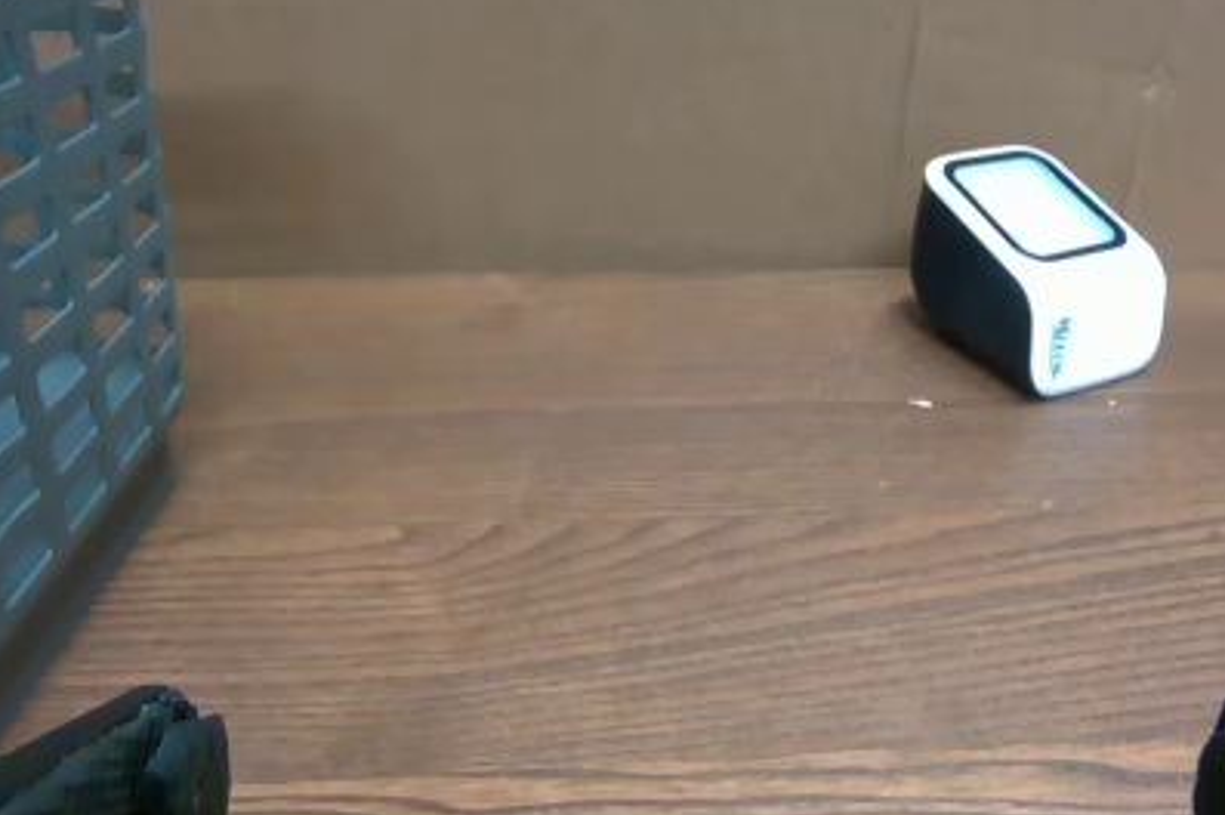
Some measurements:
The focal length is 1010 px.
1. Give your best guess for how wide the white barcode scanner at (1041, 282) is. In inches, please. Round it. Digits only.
6
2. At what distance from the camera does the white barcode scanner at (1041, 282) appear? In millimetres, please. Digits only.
468
